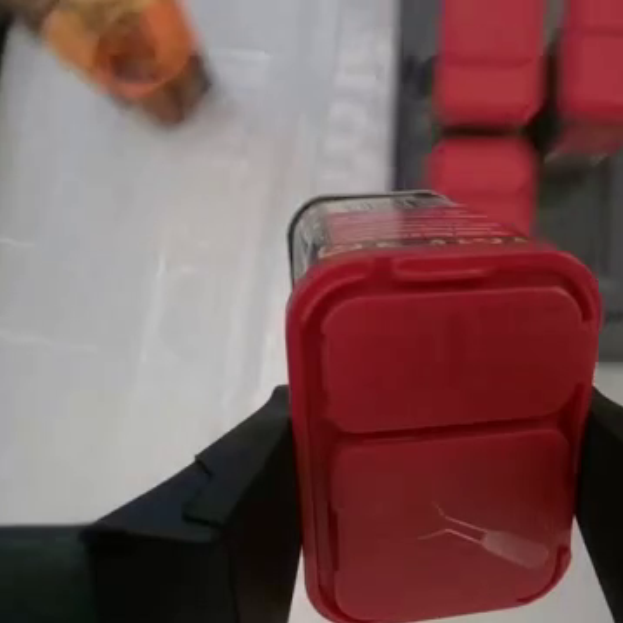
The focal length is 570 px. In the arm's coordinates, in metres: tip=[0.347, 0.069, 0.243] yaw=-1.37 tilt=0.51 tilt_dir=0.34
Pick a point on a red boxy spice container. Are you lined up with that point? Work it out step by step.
Red boxy spice container: at (441, 434)
Going straight down, the gripper lands at: (434, 418)
Error right in the image ≈ 0.001 m
Error up in the image ≈ -0.002 m
Image right, in the arm's axes = (cos(yaw), sin(yaw)) = (cos(-1.37), sin(-1.37)) = (0.199, -0.980)
Image up, in the arm's axes = (-sin(yaw), cos(yaw)) = (0.980, 0.199)
Move = error right × image right + error up × image up = 0.001 × (0.199, -0.980) + (-0.002) × (0.980, 0.199) = (-0.002, -0.001) m
Goal = tip + move = (0.347, 0.069) + (-0.002, -0.001) = (0.345, 0.068) m
Distance to move = √((-0.002)² + (-0.001)²) = 0.002 m
Lined up (within 0.02 m)? 0.002 < 0.02, so yes
